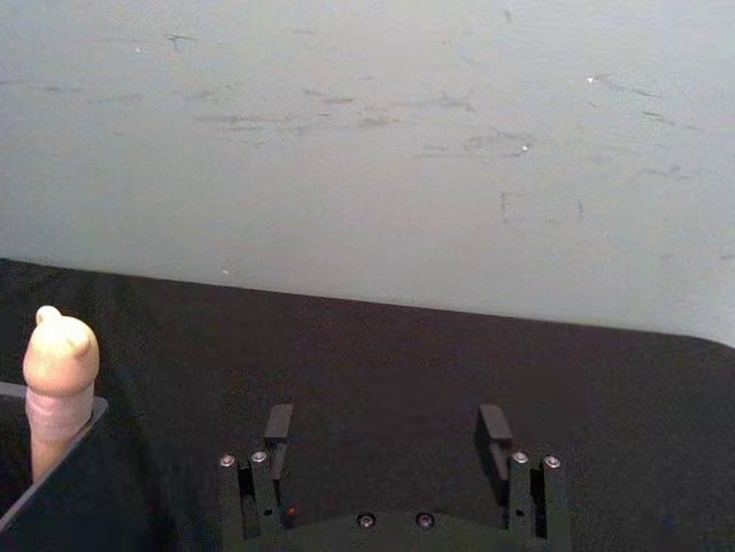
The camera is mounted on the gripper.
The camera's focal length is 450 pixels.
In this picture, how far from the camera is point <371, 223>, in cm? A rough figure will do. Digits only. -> 40
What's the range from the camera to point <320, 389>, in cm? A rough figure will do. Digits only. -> 33
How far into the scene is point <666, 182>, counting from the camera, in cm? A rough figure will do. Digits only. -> 35
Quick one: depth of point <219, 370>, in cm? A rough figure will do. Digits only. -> 34
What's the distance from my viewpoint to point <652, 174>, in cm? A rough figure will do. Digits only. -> 35
